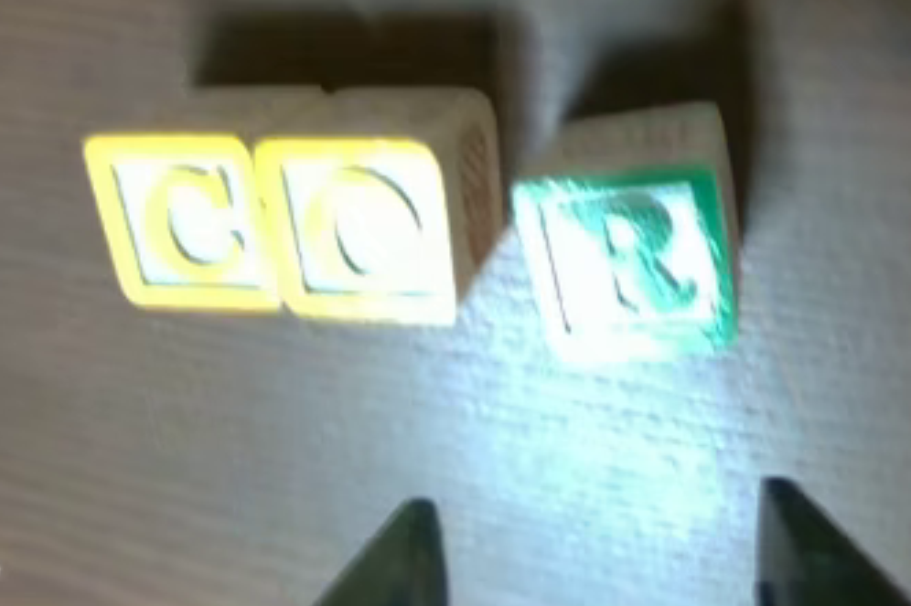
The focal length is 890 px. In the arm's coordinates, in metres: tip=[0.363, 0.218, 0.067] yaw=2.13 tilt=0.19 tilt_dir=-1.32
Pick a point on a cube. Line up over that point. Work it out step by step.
Cube: at (380, 182)
Spot straight below the gripper: (629, 362)
Offset right in the image ≈ -0.039 m
Offset up in the image ≈ 0.027 m
Image right, in the arm's axes = (cos(yaw), sin(yaw)) = (cos(2.13), sin(2.13)) = (-0.531, 0.848)
Image up, in the arm's axes = (-sin(yaw), cos(yaw)) = (-0.848, -0.531)
Move = offset right · image right + offset up · image up = -0.039 · (-0.531, 0.848) + 0.027 · (-0.848, -0.531) = (-0.002, -0.047) m
Goal = tip + move = (0.363, 0.218) + (-0.002, -0.047) = (0.361, 0.171) m
Distance to move = √((-0.002)² + (-0.047)²) = 0.047 m
Lined up already (within 0.02 m)? 0.047 ≥ 0.02, so no
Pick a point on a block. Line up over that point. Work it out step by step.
Block: at (624, 201)
Spot straight below the gripper: (629, 362)
Offset right in the image ≈ -0.001 m
Offset up in the image ≈ 0.027 m
Image right, in the arm's axes = (cos(yaw), sin(yaw)) = (cos(2.13), sin(2.13)) = (-0.531, 0.848)
Image up, in the arm's axes = (-sin(yaw), cos(yaw)) = (-0.848, -0.531)
Move = offset right · image right + offset up · image up = -0.001 · (-0.531, 0.848) + 0.027 · (-0.848, -0.531) = (-0.022, -0.015) m
Goal = tip + move = (0.363, 0.218) + (-0.022, -0.015) = (0.341, 0.203) m
Distance to move = √((-0.022)² + (-0.015)²) = 0.027 m
Lined up already (within 0.02 m)? 0.027 ≥ 0.02, so no
